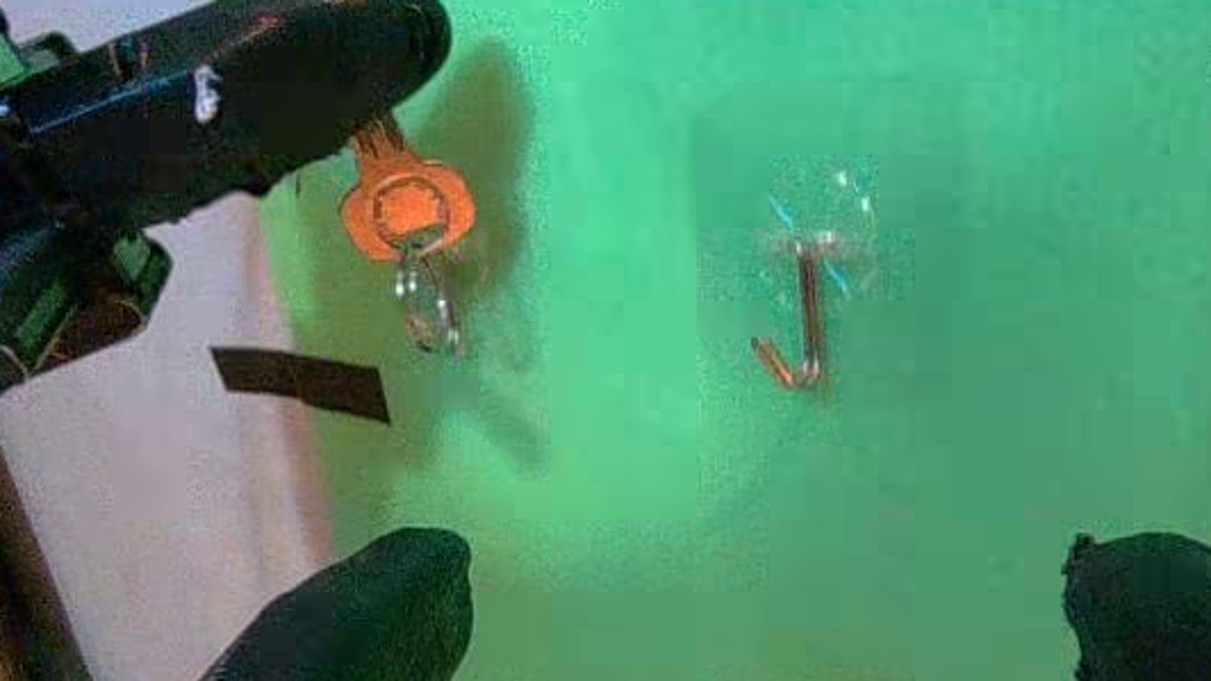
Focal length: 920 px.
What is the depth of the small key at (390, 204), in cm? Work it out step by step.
True size ≈ 2.4 cm
Opposite edges: (353, 241), (432, 163)
Apparent size = sqrt((432 - 353)^2 + (241 - 163)^2) = 111 px
Distance = focal length * true size / apparent size = 920 * 2.4 / 111 = 19.9 cm
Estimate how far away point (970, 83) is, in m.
0.143
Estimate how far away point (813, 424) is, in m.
0.183
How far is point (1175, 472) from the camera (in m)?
0.141
